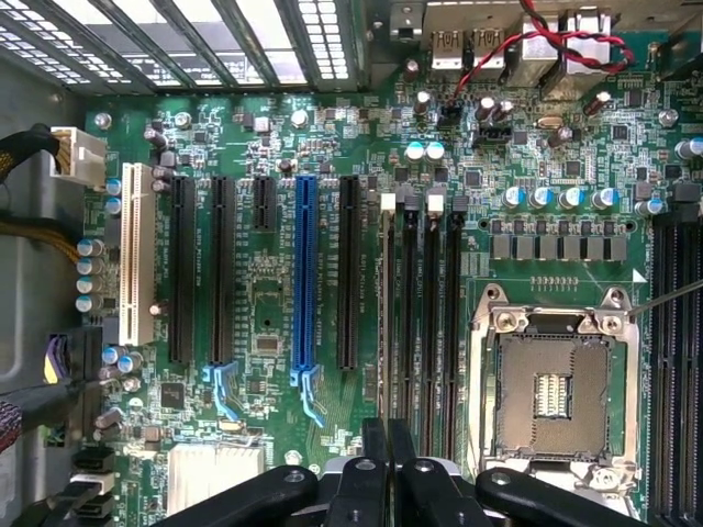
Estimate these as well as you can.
<question>What's the range from the camera to the empty processor socket located at <550, 394>?
a. 14 in
b. 8 in
c. 4 in</question>
<answer>b.</answer>
<question>So how far is the point at <473, 408> from the ram located at <387, 320>?
a. 4 in
b. 2 in</question>
<answer>b.</answer>
<question>Compute the depth of the point at <473, 408> in camera coordinates.
a. 8 in
b. 2 in
c. 4 in
d. 1 in</question>
<answer>a.</answer>
<question>Quick check: how far is the point at <240, 226> from the empty processor socket located at <550, 394>?
a. 21 in
b. 10 in
c. 14 in
d. 7 in</question>
<answer>d.</answer>
<question>Looking at this photo, is the point at <123, 457> or the point at <29, 35> farther from where the picture was taken?
a. the point at <29, 35>
b. the point at <123, 457></question>
<answer>b.</answer>
